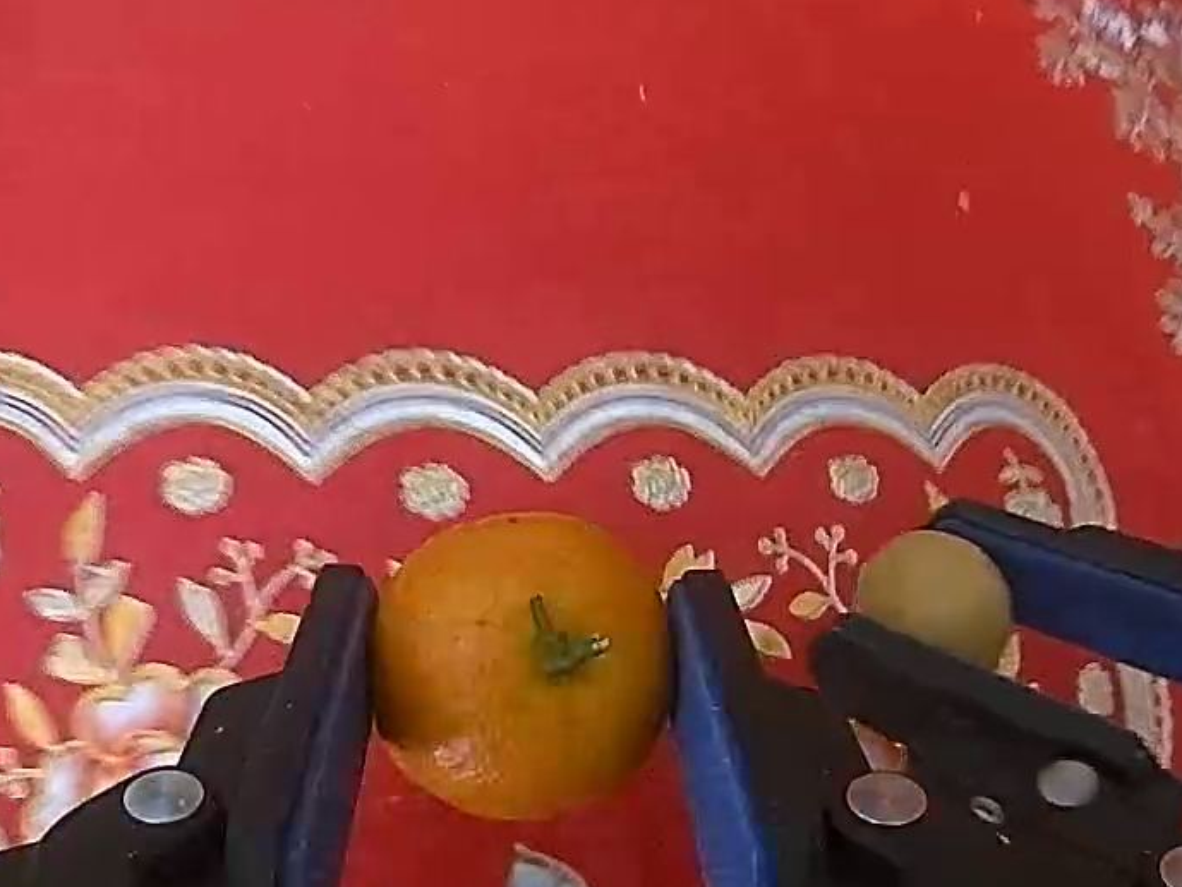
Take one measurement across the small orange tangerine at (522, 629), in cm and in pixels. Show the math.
Actual size ≈ 3.4 cm
Opposite edges: (522, 513), (522, 822)
Size in the image = 822 - 513 = 309 px
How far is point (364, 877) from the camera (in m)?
0.160
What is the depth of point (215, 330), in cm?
20.6
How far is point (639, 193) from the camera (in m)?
0.246
